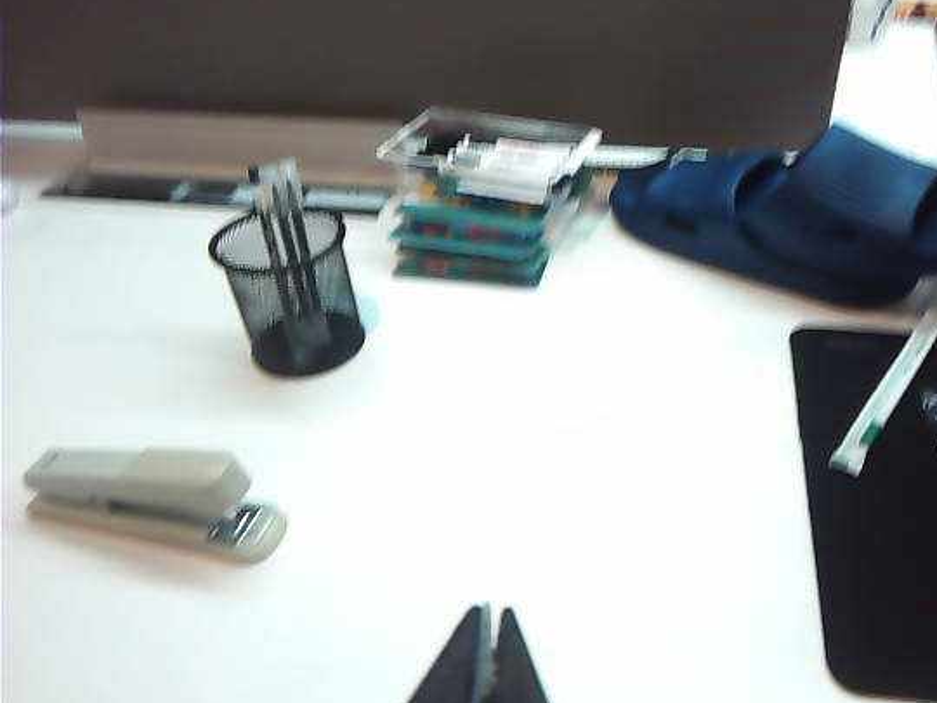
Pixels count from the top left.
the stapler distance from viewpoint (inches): 18.4
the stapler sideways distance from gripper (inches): 9.4 left
